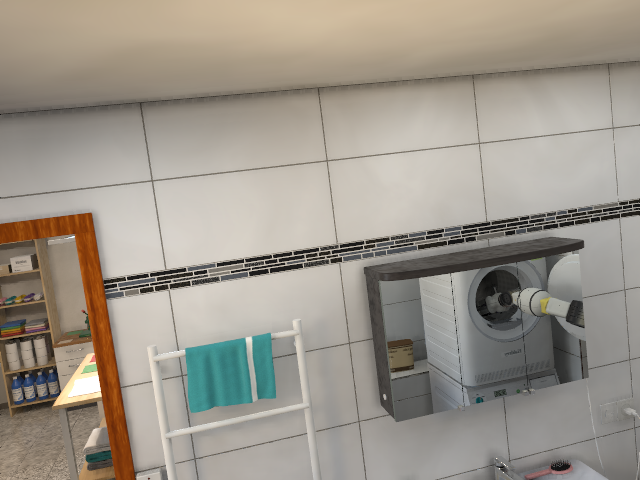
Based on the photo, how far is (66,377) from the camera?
5821 millimetres

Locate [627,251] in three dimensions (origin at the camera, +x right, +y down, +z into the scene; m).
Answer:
(1.271, 0.048, 2.252)

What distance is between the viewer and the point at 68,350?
5.81 meters

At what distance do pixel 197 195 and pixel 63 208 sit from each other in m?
0.42

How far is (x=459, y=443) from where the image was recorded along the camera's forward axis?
2.13m

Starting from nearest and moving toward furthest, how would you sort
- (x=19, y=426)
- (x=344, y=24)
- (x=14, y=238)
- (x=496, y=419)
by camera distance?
(x=344, y=24), (x=14, y=238), (x=496, y=419), (x=19, y=426)

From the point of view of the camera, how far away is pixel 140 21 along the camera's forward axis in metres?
1.02

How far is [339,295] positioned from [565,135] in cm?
110.1

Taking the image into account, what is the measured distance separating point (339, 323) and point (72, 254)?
523.9 cm

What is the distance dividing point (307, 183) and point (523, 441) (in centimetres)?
135.7

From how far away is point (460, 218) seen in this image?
6.779ft

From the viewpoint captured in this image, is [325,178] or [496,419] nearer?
[325,178]

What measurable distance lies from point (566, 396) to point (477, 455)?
0.45 m

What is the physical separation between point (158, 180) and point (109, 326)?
505 mm

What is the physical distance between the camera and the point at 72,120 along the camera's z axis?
173.0 cm

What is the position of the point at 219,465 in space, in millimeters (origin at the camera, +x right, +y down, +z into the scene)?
(-352, 791, 1911)

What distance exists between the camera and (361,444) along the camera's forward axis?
2033 mm

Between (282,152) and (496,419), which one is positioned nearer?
(282,152)

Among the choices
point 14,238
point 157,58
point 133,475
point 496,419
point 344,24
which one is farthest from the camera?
point 496,419

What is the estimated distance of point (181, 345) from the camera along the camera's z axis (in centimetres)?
185.4

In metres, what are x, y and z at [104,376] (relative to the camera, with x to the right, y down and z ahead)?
(-0.708, 0.449, 1.791)

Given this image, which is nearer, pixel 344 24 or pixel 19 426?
pixel 344 24

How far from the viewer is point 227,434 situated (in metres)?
1.91
